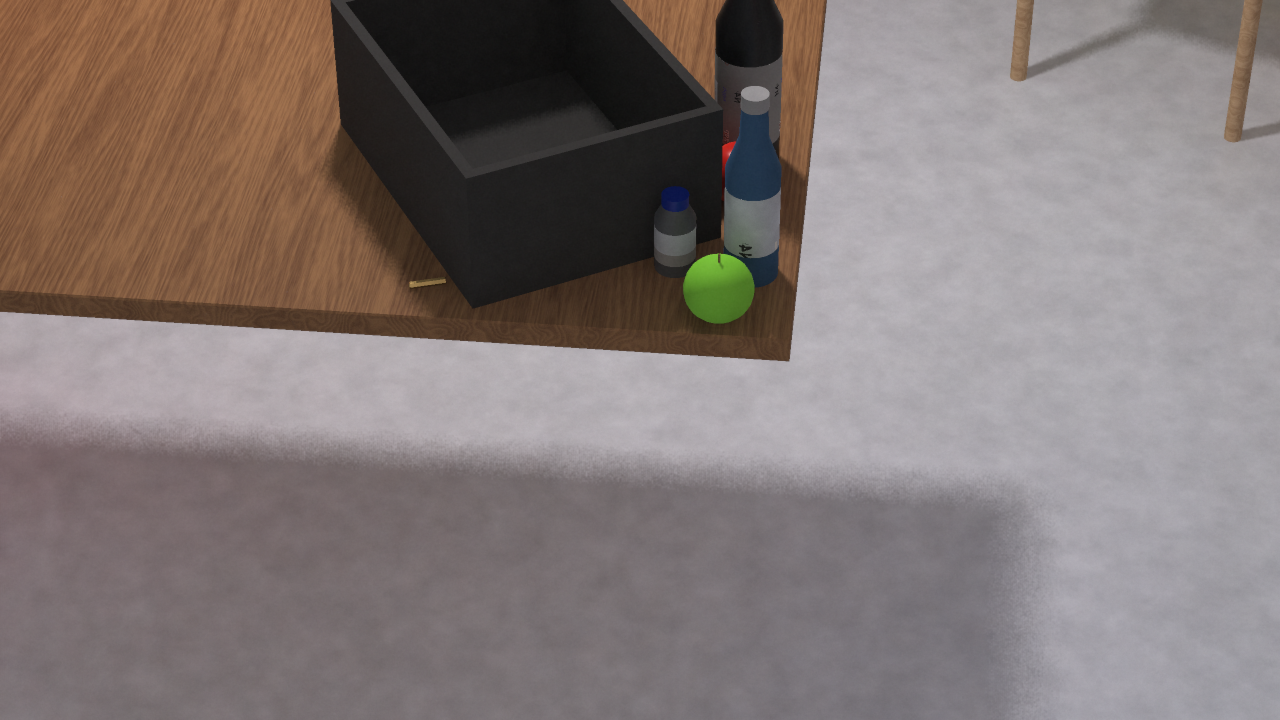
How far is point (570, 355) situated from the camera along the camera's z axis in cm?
409.8

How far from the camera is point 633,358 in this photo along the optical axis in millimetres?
4092

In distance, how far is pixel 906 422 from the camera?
13.035ft

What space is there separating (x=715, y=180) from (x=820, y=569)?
0.859 meters

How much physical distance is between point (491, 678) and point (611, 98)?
804 mm

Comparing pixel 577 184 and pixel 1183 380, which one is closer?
pixel 577 184

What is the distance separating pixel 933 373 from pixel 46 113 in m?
1.407

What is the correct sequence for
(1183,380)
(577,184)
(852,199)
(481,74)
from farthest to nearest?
(852,199)
(1183,380)
(481,74)
(577,184)

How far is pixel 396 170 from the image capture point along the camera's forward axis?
310.8cm

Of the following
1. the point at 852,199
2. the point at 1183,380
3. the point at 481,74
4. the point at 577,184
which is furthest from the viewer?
the point at 852,199

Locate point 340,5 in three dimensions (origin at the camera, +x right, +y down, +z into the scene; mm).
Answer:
(-341, -404, 3154)

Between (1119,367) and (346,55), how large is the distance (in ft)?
4.673

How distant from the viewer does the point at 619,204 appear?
2993mm

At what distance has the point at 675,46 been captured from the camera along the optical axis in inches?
133.94

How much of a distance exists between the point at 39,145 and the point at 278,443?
2.683ft

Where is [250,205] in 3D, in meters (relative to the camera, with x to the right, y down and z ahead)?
(-0.441, -0.175, 3.139)

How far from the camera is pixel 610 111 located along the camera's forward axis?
3.256 meters

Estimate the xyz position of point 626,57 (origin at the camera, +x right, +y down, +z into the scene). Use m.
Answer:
(-0.015, -0.345, 3.162)

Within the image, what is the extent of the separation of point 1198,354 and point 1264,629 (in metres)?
0.584

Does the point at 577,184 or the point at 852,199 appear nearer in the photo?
the point at 577,184

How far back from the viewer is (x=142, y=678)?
3.573 meters

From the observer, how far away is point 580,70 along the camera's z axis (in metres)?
3.310

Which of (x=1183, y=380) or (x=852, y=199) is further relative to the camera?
(x=852, y=199)
